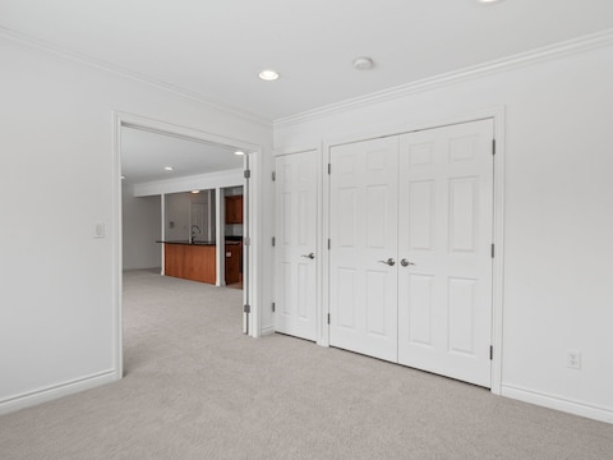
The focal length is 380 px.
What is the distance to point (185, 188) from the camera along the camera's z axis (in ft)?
29.9

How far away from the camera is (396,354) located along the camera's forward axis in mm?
3431

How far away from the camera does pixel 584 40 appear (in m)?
2.51

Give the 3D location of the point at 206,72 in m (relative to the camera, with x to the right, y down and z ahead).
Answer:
(-0.80, -1.25, 2.97)

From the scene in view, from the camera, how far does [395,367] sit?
3.36 metres

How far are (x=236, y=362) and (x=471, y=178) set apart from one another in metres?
2.54

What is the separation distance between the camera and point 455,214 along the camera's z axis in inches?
121

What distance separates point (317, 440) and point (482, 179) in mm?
2184

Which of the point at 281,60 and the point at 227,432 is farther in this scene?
the point at 281,60

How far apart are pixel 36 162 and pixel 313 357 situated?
2.75 metres

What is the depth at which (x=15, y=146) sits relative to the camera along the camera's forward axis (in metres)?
2.42

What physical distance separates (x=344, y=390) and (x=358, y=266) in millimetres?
1202

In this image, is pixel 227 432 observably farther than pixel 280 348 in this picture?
No

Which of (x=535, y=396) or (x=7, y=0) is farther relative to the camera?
(x=535, y=396)

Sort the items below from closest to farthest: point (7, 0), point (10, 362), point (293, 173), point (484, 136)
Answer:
point (7, 0)
point (10, 362)
point (484, 136)
point (293, 173)

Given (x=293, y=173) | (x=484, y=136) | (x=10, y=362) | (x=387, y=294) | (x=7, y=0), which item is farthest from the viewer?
(x=293, y=173)

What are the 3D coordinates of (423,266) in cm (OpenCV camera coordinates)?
(98, 31, 325)

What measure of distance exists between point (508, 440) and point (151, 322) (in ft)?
13.3

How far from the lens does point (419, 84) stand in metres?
3.19

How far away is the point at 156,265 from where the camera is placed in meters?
11.5

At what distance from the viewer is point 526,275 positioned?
277 centimetres

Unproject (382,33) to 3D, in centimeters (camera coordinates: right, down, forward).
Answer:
(48, -125, 243)

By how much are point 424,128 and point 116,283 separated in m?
2.80
